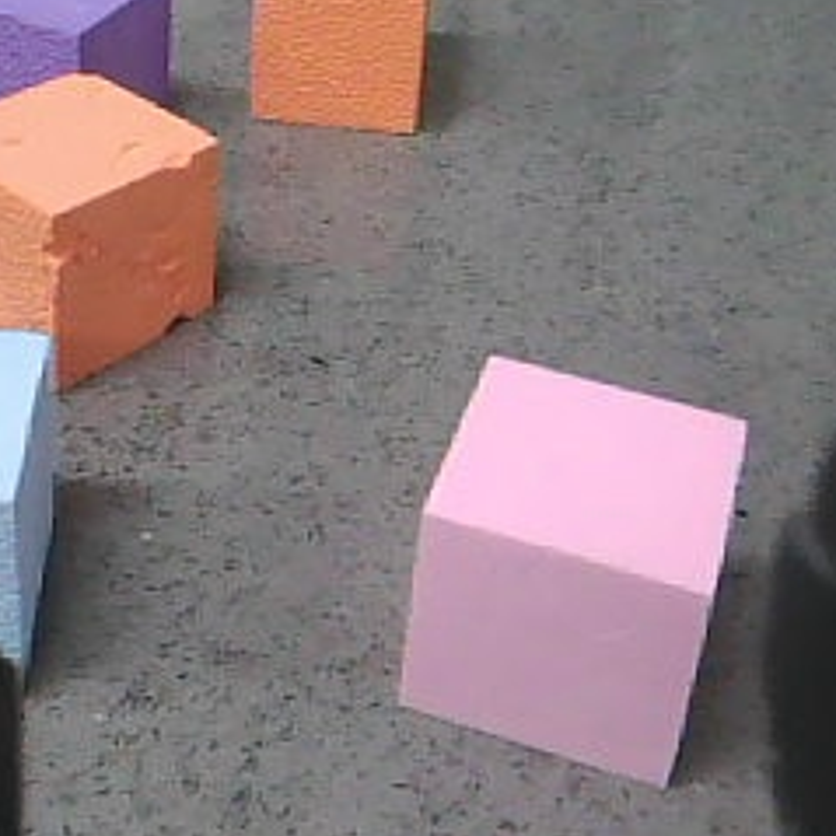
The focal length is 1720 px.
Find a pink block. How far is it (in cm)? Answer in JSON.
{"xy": [585, 498], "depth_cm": 36.9}
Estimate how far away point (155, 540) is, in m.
0.44
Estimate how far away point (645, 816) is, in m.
0.37
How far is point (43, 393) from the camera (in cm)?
40.2
